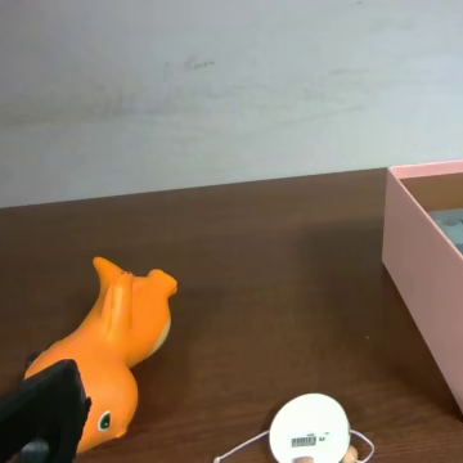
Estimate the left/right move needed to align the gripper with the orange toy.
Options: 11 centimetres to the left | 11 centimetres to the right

11 centimetres to the left

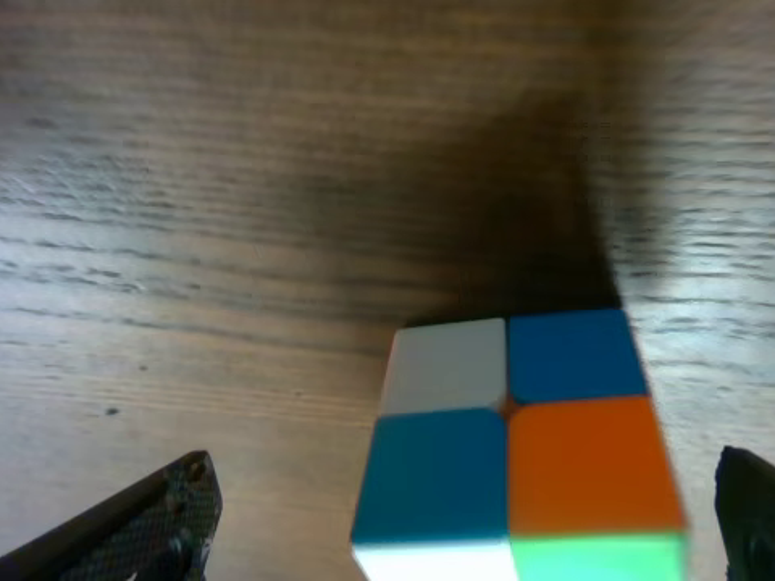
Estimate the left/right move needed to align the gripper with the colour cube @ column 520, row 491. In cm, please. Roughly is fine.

1 centimetre to the right

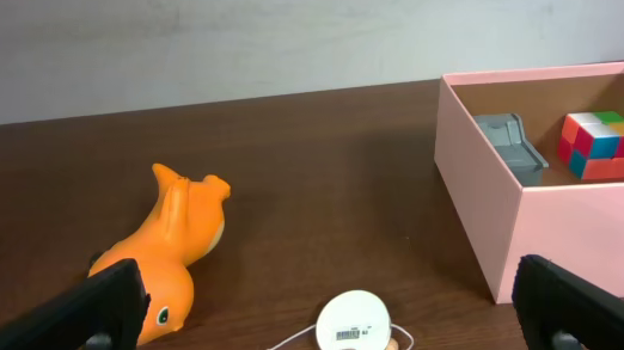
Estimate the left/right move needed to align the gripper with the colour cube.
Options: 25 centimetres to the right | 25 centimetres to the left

25 centimetres to the right

